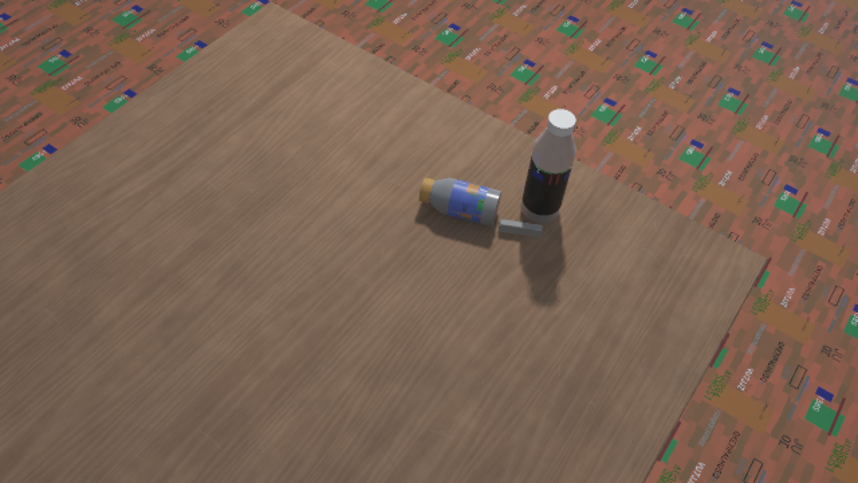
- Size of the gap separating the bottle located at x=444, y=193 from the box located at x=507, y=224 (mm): 7 millimetres
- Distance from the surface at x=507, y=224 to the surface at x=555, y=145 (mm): 124 millimetres
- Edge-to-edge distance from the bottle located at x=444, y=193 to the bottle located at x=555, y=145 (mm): 28 millimetres
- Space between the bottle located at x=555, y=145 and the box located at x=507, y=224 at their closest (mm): 14 millimetres
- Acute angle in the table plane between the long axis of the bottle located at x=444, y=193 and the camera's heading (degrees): 77°
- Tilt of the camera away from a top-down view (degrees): 37°
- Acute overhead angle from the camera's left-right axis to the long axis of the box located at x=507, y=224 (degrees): 9°
